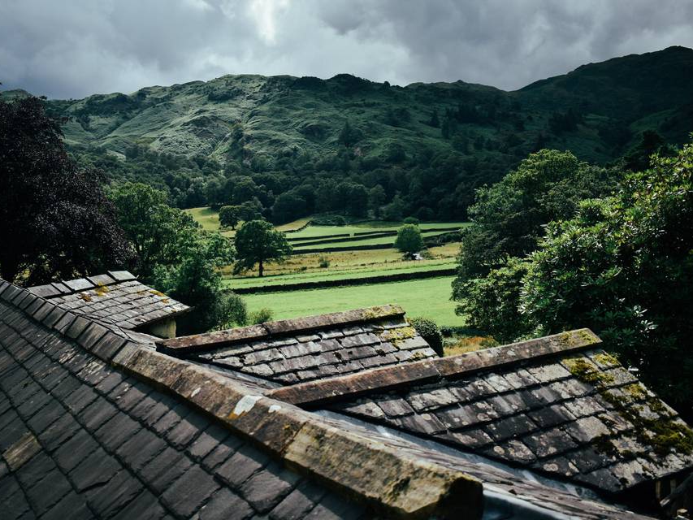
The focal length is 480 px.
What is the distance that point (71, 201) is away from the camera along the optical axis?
81.7 ft

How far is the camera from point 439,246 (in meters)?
75.4

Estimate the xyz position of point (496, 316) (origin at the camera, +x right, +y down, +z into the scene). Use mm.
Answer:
(6091, 2298, 19847)

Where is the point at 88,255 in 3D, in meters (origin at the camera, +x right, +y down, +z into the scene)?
(-13.62, -0.23, 25.09)

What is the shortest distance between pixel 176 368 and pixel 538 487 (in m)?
2.84

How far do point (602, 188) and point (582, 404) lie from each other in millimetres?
35582

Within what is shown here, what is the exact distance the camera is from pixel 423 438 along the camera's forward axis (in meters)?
4.18

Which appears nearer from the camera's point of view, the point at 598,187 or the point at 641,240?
the point at 641,240

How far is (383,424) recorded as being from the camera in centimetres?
427

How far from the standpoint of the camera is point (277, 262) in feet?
212

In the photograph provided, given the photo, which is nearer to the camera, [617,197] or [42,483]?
[42,483]

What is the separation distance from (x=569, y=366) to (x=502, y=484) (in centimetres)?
288

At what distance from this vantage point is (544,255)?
481 inches

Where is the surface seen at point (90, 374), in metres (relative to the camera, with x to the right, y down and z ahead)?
(-2.41, 1.08, 4.48)

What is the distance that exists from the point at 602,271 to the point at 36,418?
1116cm

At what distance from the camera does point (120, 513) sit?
108 inches

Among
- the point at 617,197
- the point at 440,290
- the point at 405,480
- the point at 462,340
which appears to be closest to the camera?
the point at 405,480

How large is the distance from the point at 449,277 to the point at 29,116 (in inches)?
1529

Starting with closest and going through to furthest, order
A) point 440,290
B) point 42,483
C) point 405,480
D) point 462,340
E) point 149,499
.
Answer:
point 405,480 < point 149,499 < point 42,483 < point 462,340 < point 440,290

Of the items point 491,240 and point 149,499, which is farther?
point 491,240

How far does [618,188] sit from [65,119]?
28.6 meters

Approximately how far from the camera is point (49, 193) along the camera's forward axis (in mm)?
23064

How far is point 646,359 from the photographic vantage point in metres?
10.2
